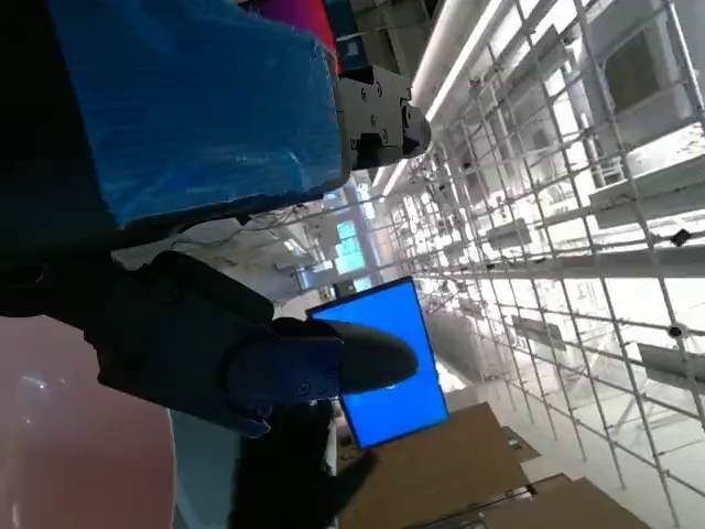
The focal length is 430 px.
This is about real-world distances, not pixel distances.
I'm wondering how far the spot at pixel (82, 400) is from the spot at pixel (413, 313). 99.0 centimeters
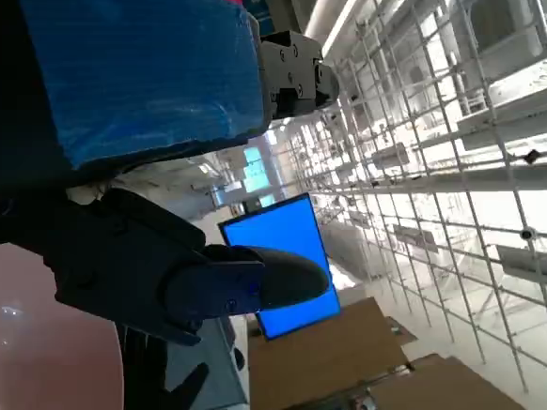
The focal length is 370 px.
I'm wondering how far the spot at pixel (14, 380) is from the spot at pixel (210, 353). 79.3 centimeters
